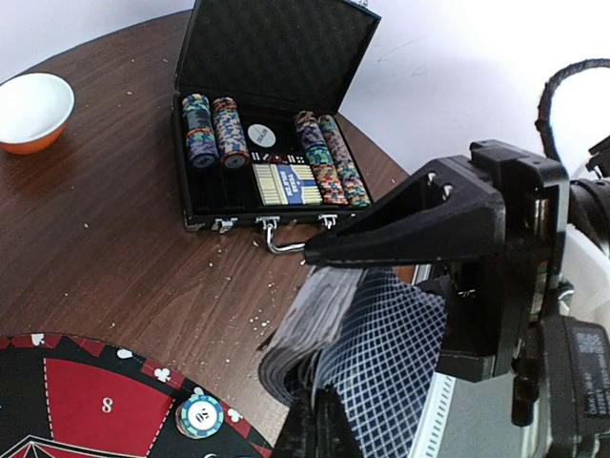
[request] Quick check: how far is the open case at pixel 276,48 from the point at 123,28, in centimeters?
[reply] around 31.6 centimeters
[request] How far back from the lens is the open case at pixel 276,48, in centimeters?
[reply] around 42.4 centimeters
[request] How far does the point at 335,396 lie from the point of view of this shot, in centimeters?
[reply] around 8.4 centimeters
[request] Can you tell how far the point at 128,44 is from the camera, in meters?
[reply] around 0.424 meters
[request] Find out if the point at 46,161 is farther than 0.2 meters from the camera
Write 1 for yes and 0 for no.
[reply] 1
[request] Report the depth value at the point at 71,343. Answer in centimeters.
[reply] around 23.1 centimeters
